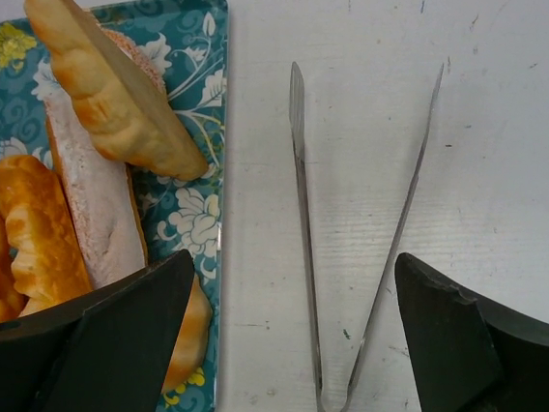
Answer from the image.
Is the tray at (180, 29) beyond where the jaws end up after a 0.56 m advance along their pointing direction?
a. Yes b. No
b
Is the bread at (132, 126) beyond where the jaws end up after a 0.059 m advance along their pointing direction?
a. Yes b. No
a
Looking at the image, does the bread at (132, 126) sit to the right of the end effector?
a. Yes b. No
b
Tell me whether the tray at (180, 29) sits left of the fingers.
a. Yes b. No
a
